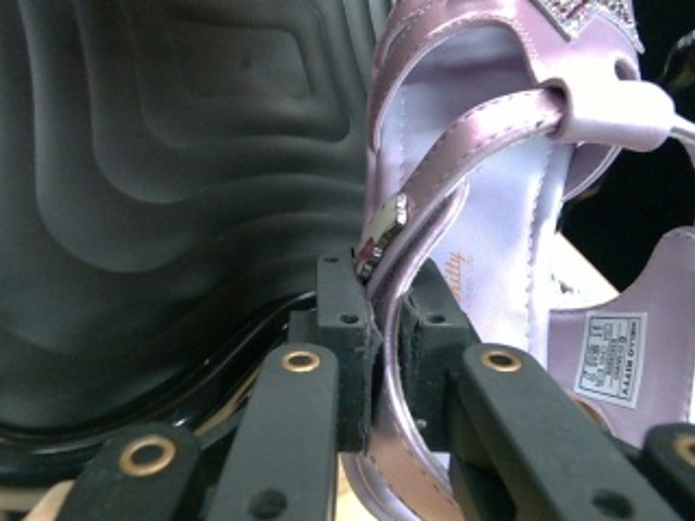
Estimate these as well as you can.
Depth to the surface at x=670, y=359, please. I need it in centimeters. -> 11.8 centimeters.
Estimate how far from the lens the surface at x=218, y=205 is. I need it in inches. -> 7.5 inches.
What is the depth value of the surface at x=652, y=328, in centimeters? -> 12.4 centimeters.
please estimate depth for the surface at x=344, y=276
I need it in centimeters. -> 9.9 centimeters.
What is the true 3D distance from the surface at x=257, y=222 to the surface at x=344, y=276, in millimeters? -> 111 millimeters.
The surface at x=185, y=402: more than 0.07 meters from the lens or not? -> Yes.
